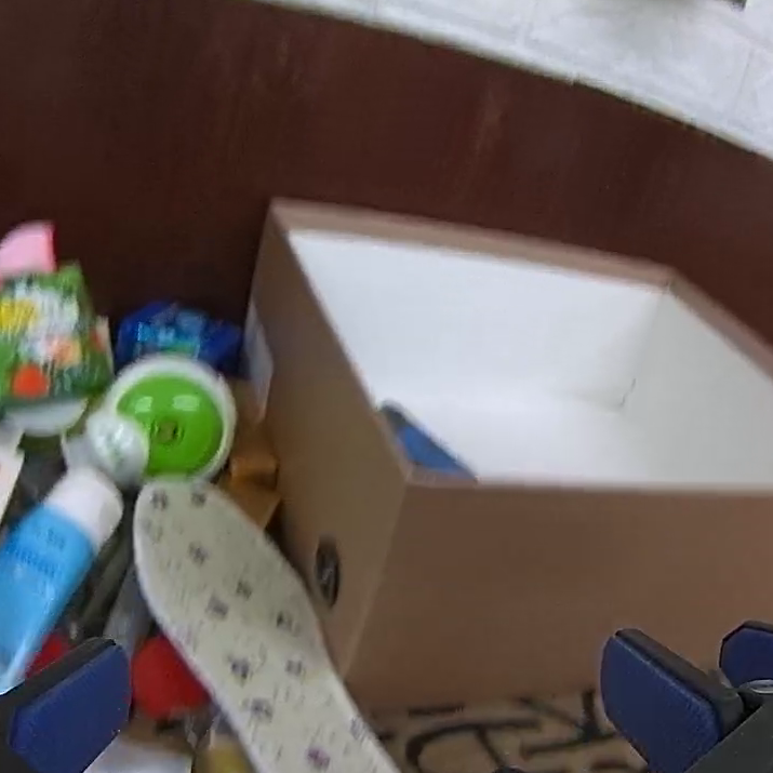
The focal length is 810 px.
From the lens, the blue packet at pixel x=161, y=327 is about 42.8 cm away.
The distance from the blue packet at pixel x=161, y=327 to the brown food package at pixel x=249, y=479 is 10.9 cm.
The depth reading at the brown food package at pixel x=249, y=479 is 38.3 cm.
